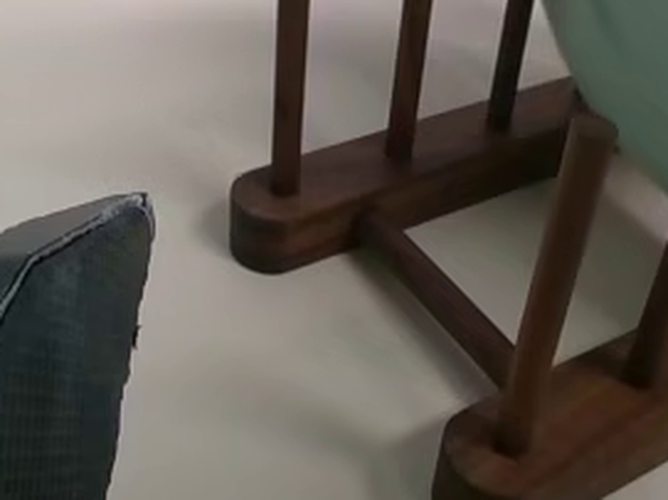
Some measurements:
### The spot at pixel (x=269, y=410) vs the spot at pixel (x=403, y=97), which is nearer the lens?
The spot at pixel (x=269, y=410)

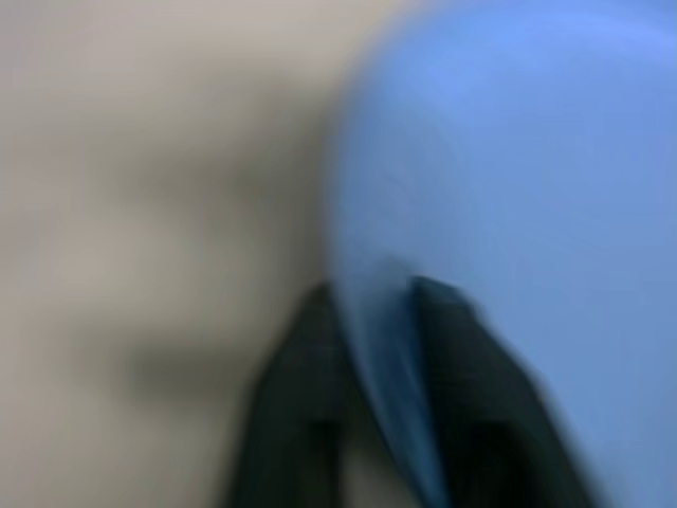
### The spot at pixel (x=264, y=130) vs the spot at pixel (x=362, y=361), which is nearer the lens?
The spot at pixel (x=362, y=361)

